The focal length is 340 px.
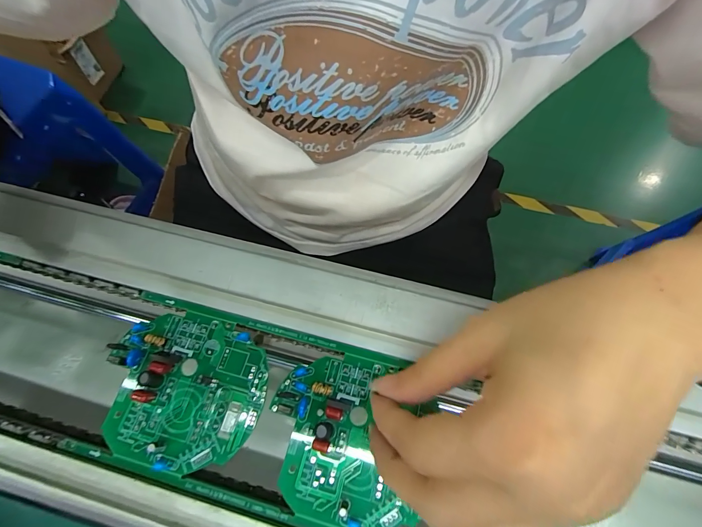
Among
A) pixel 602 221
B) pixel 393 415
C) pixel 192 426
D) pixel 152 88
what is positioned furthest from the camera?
pixel 152 88

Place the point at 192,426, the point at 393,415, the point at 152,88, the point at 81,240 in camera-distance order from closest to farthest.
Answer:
the point at 393,415
the point at 192,426
the point at 81,240
the point at 152,88

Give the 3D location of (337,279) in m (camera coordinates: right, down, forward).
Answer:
(-0.009, 0.010, 0.216)

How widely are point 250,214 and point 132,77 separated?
1261 mm

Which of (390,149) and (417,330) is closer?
(417,330)

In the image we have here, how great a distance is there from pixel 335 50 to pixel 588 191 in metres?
1.138

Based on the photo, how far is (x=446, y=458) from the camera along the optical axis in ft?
0.382

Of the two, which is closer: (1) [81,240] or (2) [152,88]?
(1) [81,240]

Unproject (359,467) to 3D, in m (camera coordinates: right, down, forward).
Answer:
(0.005, 0.110, 0.185)

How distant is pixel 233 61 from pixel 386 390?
0.198m

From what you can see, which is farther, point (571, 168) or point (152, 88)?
point (152, 88)

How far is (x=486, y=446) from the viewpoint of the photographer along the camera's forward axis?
10.6 cm

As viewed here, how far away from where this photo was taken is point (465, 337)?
14.7cm

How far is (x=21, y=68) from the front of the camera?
653mm

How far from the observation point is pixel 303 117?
0.706 feet

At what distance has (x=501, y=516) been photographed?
11.4 centimetres

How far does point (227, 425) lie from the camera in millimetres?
193

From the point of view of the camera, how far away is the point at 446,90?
0.703 ft

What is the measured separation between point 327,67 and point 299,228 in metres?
0.190

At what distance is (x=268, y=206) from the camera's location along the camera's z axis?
14.16 inches

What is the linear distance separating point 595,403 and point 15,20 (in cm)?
35.6

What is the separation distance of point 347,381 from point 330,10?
20.0 cm

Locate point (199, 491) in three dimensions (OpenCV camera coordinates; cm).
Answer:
(-8.0, 12.1, 18.1)
